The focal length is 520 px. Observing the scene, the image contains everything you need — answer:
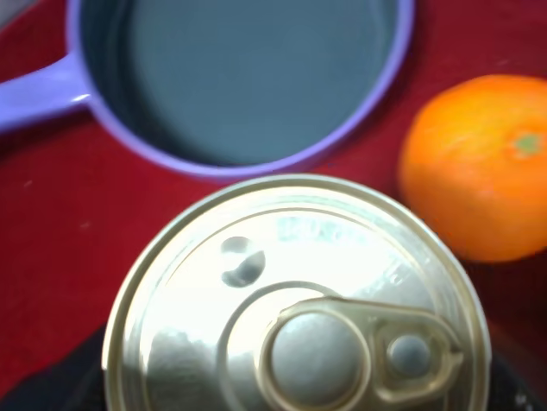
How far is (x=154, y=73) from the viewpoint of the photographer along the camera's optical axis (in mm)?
259

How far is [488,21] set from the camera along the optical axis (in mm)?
252

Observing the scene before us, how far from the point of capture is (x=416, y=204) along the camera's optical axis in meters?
0.21

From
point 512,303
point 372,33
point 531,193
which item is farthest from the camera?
point 372,33

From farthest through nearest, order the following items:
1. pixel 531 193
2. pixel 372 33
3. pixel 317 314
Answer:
1. pixel 372 33
2. pixel 531 193
3. pixel 317 314

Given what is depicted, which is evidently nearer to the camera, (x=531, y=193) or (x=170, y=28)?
(x=531, y=193)

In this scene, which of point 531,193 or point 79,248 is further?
point 79,248

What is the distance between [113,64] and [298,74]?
0.09m

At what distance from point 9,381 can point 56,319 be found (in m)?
0.03

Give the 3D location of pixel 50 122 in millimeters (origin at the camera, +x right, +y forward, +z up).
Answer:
(-109, 259, 41)

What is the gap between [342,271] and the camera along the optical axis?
0.10m

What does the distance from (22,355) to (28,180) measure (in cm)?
8.2

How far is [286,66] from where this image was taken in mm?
255

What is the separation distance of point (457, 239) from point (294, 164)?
0.232 ft

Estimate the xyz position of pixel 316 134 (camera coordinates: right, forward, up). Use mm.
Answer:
(20, 249, 34)

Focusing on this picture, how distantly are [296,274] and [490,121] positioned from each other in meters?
0.13

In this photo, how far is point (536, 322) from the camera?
0.23 metres

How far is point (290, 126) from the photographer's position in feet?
0.82

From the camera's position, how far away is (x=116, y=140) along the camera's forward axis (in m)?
0.26

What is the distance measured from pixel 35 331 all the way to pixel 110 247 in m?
0.05

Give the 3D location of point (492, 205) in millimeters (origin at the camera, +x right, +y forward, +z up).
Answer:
(79, 191, 0)

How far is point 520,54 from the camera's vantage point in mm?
249
